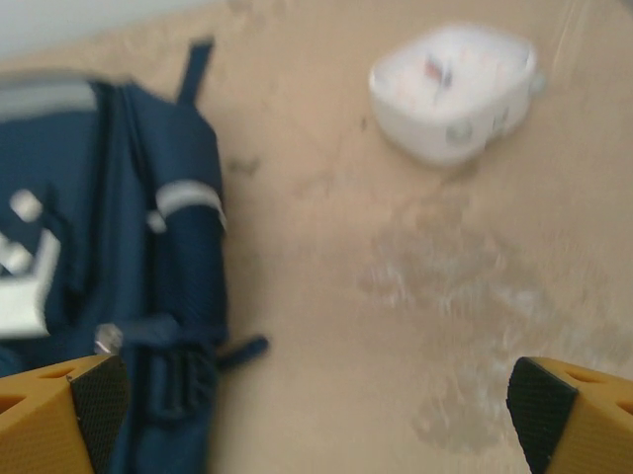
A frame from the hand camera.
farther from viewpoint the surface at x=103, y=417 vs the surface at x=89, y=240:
surface at x=89, y=240
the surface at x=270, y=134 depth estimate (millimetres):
318
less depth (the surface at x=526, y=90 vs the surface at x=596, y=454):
surface at x=596, y=454
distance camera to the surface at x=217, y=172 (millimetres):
251
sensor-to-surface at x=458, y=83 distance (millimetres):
249
